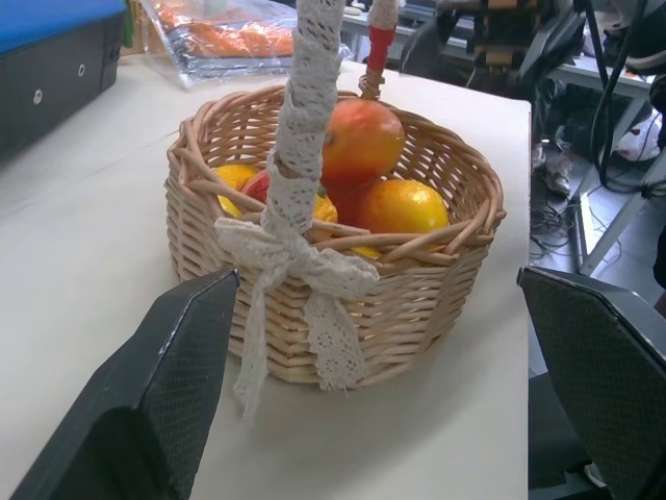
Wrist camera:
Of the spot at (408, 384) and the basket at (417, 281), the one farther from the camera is the spot at (408, 384).
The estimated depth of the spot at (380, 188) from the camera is 25 cm.
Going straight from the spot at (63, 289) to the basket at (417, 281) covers 22 cm.
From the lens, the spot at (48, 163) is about 36 cm away.
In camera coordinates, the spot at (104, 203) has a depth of 33 cm.
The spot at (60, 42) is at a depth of 36 cm.
